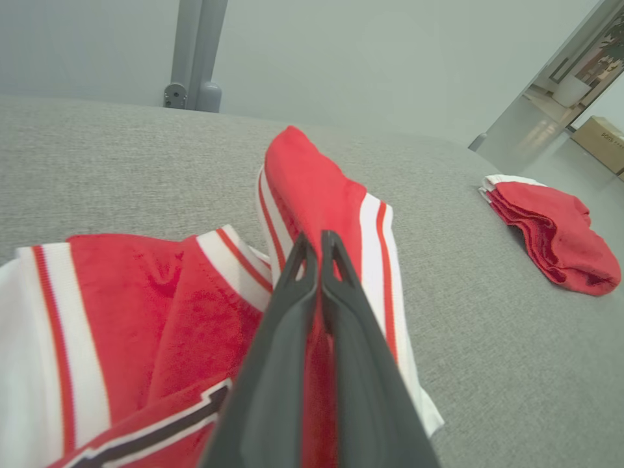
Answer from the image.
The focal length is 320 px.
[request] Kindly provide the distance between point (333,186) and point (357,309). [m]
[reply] That's roughly 0.055 m.
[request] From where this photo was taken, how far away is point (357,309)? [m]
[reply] 0.073 m or so.
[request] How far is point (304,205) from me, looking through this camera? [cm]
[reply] Estimated at 10.4 cm.
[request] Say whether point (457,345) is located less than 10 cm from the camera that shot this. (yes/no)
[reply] no
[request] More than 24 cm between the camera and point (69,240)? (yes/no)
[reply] no
